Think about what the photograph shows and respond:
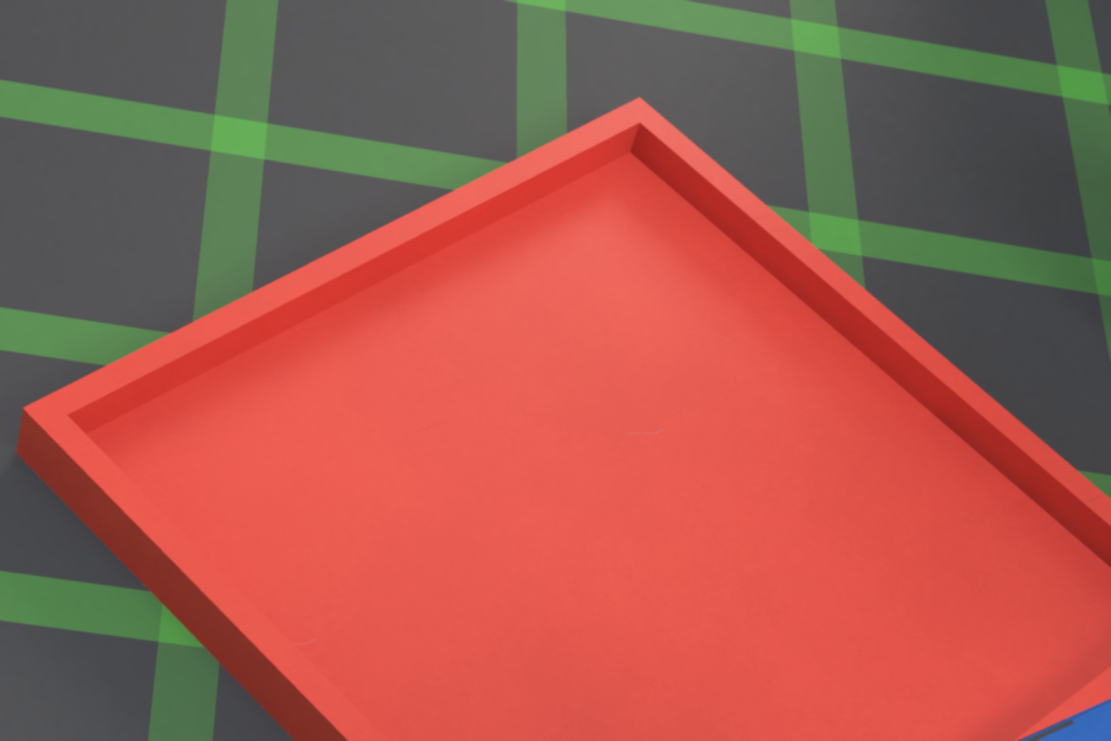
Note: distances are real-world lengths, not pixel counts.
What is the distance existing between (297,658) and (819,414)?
4.35 inches

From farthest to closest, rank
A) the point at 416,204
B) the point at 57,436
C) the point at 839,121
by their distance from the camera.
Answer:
the point at 839,121, the point at 416,204, the point at 57,436

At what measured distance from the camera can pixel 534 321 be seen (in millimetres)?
505

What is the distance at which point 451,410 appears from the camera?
487 millimetres

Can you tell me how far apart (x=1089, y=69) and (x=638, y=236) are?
0.116m

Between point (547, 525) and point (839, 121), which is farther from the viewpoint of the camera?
point (839, 121)

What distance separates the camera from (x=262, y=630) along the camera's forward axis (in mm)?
440

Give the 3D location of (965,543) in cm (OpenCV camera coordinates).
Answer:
(6.6, 2.8, 49.3)

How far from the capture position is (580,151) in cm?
52.5

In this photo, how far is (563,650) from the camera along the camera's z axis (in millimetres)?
459

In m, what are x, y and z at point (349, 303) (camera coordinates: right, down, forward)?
(-0.034, -0.011, 0.498)

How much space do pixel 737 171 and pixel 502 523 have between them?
0.103 meters

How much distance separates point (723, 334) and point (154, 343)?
9.9cm

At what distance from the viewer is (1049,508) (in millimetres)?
501

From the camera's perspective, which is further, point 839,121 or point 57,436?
point 839,121

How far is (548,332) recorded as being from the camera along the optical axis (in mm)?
504

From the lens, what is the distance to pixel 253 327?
48.3cm

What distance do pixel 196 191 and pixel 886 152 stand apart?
13.0cm

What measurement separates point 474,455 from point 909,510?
0.235 feet

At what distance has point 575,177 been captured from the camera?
1.739 feet

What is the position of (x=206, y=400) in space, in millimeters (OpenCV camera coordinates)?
(-54, 5, 477)

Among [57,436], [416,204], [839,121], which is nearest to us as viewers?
[57,436]

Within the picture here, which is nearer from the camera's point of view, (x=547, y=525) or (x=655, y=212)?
(x=547, y=525)
